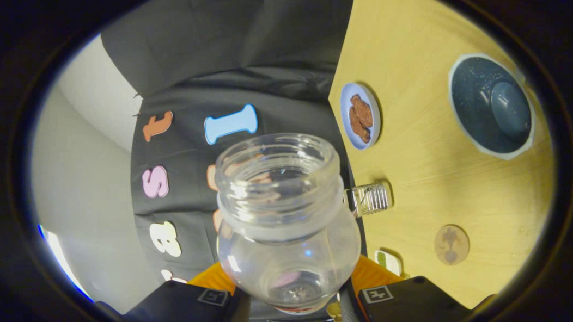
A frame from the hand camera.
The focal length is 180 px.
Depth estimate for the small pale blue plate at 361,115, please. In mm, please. about 418 millimetres
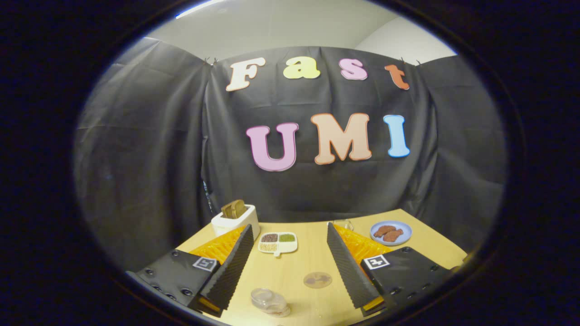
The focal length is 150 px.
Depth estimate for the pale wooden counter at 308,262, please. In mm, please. about 380 millimetres
